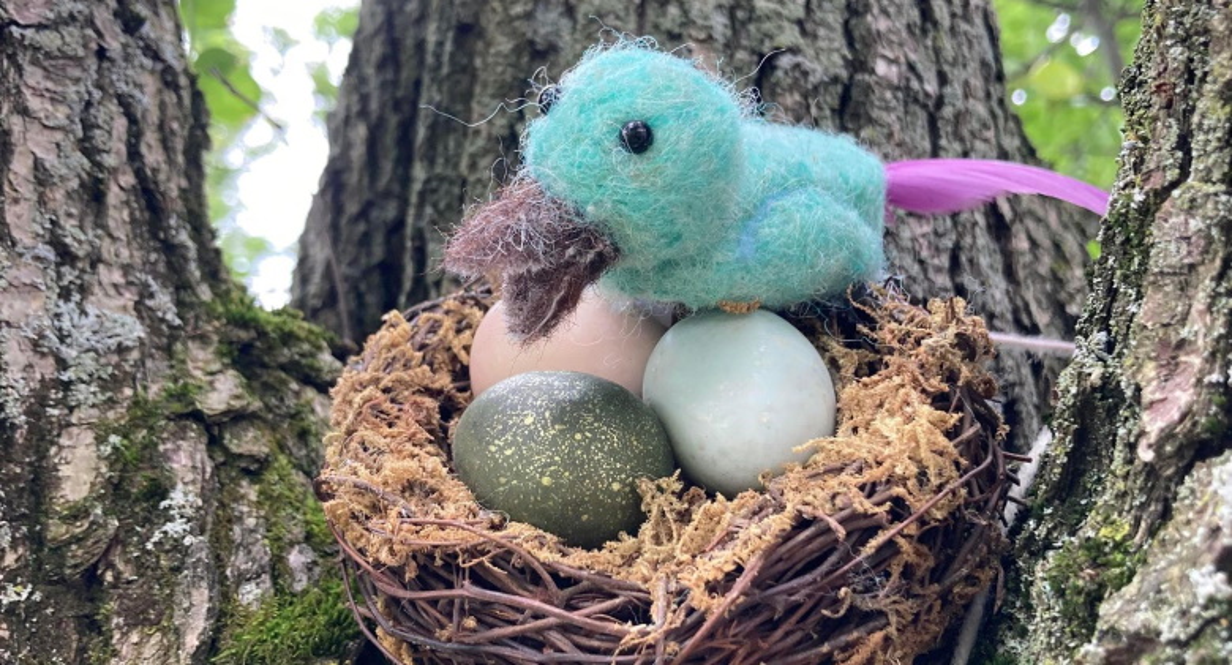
The span of the white egg at (738,397) from edge to edge is 4.3cm.
The pink feather tail at (980,185) is roughly 1.2cm across.
In reality, the felted bird at (697,196) is 5.3cm wide.
From the image, the width of the egg shell at (561,454) is estimated at 3.6cm.
The length of the felted bird at (697,196) is about 13.9cm.
